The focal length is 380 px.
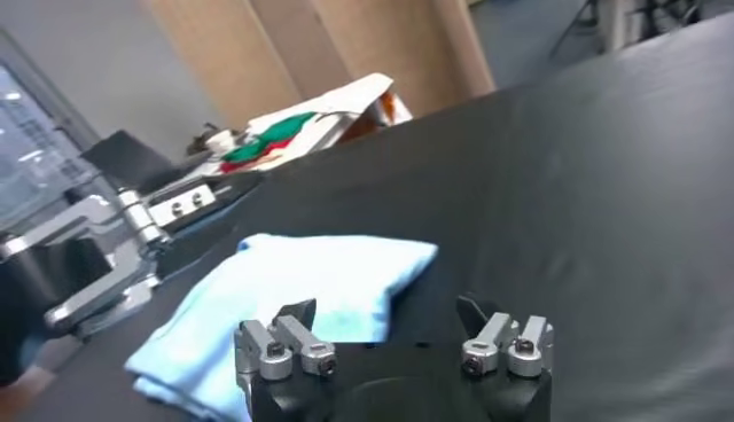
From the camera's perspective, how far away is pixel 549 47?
10.257 feet

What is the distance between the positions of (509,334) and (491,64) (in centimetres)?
382.0

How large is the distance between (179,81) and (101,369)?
159.60 inches

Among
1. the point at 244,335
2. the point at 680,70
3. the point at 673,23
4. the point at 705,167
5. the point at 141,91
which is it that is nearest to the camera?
the point at 244,335

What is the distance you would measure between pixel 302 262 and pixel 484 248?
0.492 feet

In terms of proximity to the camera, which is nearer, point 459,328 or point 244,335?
point 244,335

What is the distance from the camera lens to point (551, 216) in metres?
0.294

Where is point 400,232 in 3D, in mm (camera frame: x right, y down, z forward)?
(32, 14, 382)

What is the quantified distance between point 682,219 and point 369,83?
1077mm

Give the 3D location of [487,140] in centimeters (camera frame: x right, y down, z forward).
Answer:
(14.1, -9.2, 44.8)

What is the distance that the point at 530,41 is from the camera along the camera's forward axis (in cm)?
351.8

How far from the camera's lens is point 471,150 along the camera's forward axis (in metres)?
0.446

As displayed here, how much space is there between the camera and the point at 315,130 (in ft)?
3.211

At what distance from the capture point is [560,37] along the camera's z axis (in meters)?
3.188

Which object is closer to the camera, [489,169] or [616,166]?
[616,166]

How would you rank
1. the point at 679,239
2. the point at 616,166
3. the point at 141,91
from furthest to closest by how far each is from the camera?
the point at 141,91 > the point at 616,166 > the point at 679,239

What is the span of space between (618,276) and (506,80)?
3173 millimetres

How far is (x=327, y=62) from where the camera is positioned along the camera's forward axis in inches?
74.88

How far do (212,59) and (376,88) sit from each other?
1427 millimetres

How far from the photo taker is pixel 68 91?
3.427m

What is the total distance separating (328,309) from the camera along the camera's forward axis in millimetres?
276

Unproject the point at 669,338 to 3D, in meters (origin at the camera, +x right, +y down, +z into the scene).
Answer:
(0.148, 0.060, 0.184)

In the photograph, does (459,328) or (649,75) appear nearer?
(459,328)
